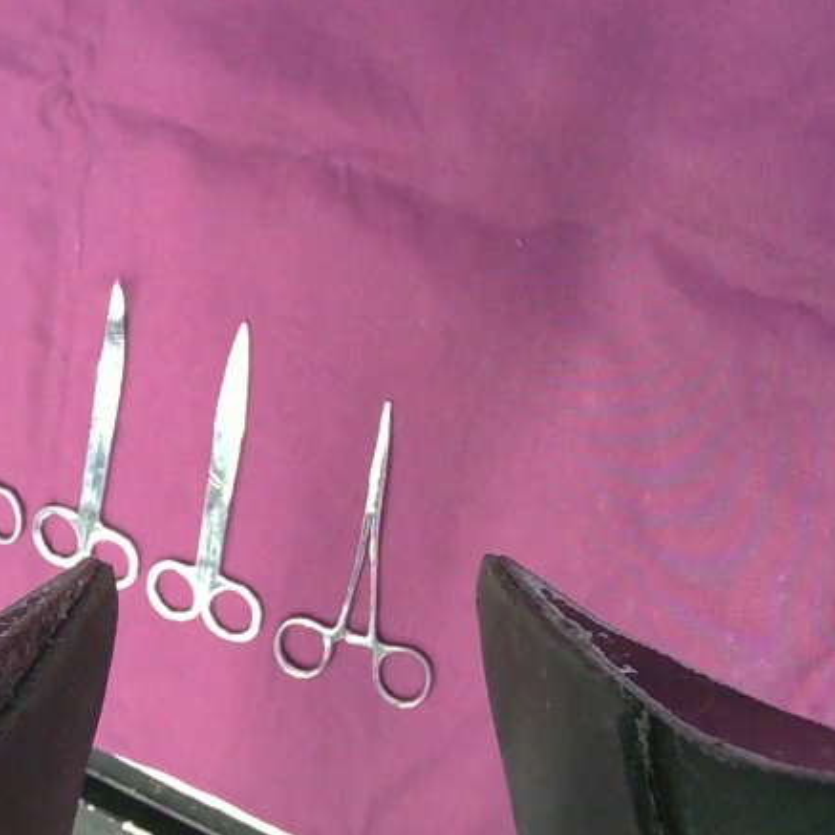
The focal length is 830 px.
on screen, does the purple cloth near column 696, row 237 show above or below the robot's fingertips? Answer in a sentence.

The purple cloth near column 696, row 237 appears above the robot's fingertips in the photo.

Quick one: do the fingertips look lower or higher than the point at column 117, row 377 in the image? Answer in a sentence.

The fingertips are lower in the image.

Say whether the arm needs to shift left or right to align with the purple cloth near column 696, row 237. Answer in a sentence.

Relative to the end effector, the purple cloth near column 696, row 237 falls on the right.

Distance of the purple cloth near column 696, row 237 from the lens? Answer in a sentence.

The purple cloth near column 696, row 237 is at a depth of 0.242 m.

